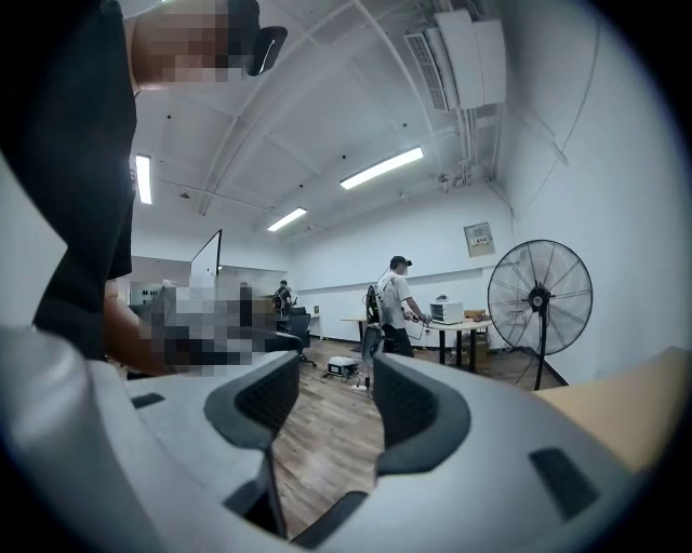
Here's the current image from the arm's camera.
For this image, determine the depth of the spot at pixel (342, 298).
about 438 centimeters
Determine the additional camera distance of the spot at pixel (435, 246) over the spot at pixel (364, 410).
about 147 centimeters
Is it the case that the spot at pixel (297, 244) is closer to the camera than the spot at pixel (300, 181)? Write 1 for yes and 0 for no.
0
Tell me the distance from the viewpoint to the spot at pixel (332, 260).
about 452 centimeters
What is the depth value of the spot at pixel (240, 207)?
about 367 centimeters
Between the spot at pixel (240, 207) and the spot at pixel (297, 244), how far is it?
about 224 centimeters
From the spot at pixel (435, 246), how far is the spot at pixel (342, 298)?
about 261 centimeters
